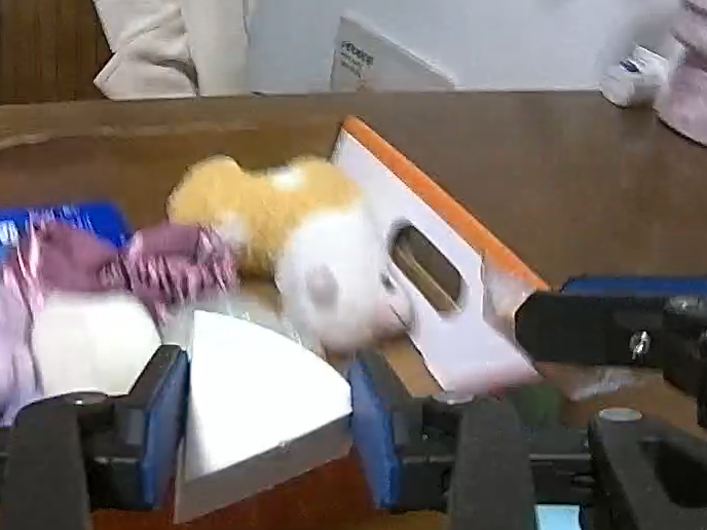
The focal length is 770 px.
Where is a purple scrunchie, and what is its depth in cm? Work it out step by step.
Pixel: (169, 267)
Edge pixels: (2, 268), (236, 272)
Size in the image = √((236 - 2)² + (272 - 268)²) = 234 px
True size ≈ 10.4 cm
Depth = focal length × true size / size in the image = 770 × 10.4 / 234 = 34.2 cm
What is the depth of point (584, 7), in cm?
99.2
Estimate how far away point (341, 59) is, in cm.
161.4
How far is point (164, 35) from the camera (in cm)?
106.4
